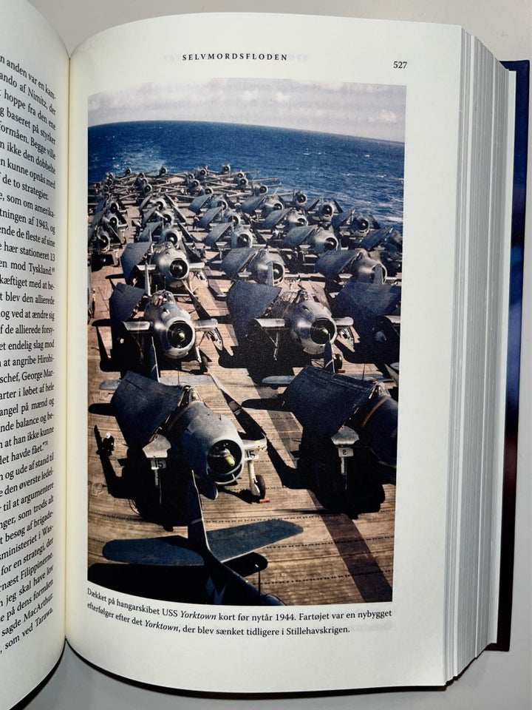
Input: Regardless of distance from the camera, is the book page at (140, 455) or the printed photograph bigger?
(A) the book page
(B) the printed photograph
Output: A
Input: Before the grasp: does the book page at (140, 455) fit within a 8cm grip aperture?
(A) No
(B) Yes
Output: A
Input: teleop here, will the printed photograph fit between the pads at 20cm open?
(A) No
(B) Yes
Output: B
